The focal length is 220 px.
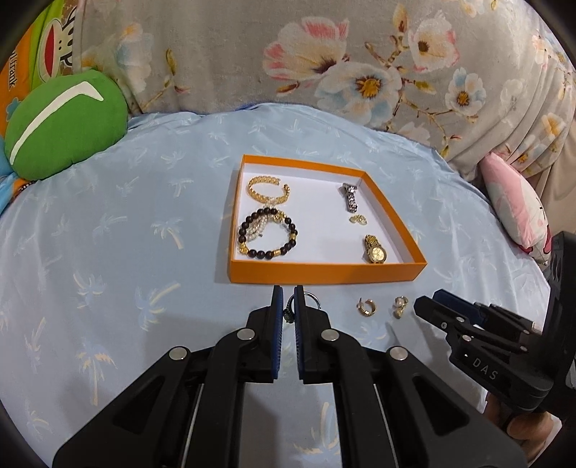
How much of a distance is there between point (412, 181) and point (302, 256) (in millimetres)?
352

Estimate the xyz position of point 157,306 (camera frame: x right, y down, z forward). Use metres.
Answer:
(-0.109, 0.061, 0.156)

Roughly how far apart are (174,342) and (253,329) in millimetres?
102

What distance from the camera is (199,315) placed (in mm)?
160

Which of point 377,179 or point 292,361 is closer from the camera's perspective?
point 292,361

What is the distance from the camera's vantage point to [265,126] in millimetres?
438

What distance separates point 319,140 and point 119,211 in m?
0.393

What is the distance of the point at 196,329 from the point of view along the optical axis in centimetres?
15.1

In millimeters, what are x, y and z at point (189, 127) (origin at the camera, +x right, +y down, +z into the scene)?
(-208, -224, 394)

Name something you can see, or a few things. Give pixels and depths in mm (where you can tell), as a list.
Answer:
- gold charm earring (400,306): 201 mm
- dark bead bracelet (268,236)
- gold hoop earring (367,307)
- green cushion (64,126)
- pink pillow (514,208)
- gold cuff (268,189): 309 mm

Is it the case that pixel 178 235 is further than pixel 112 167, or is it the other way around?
pixel 112 167

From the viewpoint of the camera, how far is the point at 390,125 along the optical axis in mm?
529

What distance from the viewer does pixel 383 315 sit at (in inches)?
7.54

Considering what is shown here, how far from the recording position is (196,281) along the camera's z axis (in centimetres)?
18.3

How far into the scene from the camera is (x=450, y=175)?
0.557 m

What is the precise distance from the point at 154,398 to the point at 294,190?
30.0cm

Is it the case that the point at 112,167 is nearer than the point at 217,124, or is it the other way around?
the point at 112,167

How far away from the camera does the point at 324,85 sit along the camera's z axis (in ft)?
1.457
